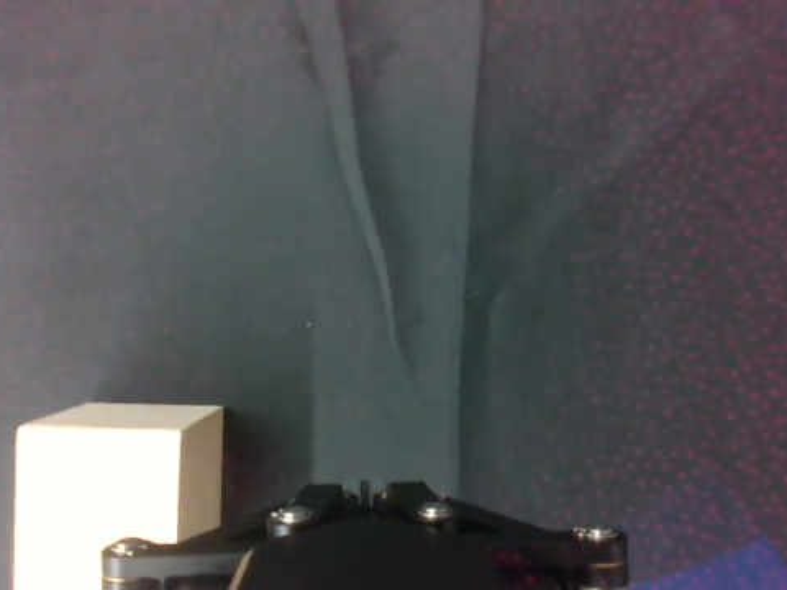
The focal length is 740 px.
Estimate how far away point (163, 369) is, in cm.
31.7
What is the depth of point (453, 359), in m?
0.311
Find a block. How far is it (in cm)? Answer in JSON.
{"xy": [117, 459], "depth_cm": 25.9}
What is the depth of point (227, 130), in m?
0.318
